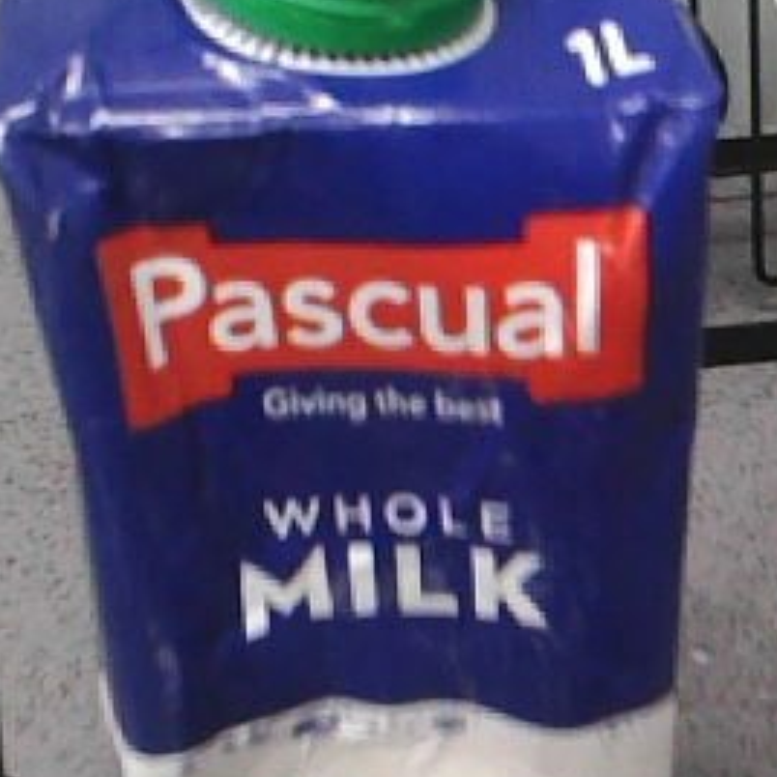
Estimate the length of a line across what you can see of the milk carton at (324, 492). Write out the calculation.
Actual size ≈ 6.6 cm
Opposite edges: (84, 500), (684, 482)
Apparent size = √((684 − 84)² + (500 − 482)²) = 600 px
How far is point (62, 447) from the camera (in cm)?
41.6
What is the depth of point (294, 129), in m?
0.136
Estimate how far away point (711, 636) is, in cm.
34.2
